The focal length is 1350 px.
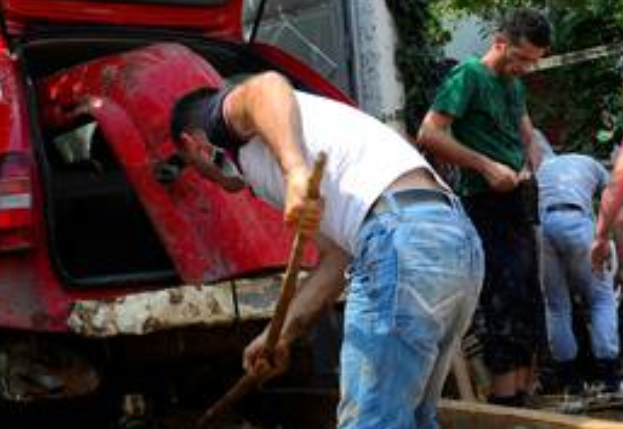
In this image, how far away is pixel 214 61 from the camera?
18.8 feet

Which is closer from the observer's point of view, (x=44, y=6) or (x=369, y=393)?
(x=369, y=393)

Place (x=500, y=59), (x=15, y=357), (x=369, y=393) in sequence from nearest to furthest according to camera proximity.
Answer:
(x=369, y=393), (x=15, y=357), (x=500, y=59)

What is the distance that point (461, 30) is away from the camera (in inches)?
546

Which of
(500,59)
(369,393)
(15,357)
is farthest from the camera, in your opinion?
(500,59)

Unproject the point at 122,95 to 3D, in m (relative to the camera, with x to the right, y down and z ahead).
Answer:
(-0.67, -0.42, 4.81)

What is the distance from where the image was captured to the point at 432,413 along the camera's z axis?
13.2ft

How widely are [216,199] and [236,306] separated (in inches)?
16.7

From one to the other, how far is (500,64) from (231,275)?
224 centimetres

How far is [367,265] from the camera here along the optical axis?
3516 mm

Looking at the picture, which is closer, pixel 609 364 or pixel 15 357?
pixel 15 357

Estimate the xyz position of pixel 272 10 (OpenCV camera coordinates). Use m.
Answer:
(-0.24, -1.25, 8.32)

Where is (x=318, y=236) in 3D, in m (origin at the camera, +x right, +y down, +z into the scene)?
(0.02, 0.06, 3.88)

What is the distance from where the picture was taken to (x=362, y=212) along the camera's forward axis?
3579 millimetres

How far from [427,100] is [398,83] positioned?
20 cm

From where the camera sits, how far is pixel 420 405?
3.93m

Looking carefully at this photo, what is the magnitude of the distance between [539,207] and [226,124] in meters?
4.08

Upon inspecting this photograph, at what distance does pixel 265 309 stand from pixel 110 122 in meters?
0.87

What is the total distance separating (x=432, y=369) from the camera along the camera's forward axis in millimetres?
3687

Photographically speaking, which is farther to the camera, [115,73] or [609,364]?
[609,364]

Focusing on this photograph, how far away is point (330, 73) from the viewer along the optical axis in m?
8.13

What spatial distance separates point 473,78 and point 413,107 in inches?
62.2

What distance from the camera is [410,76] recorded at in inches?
313
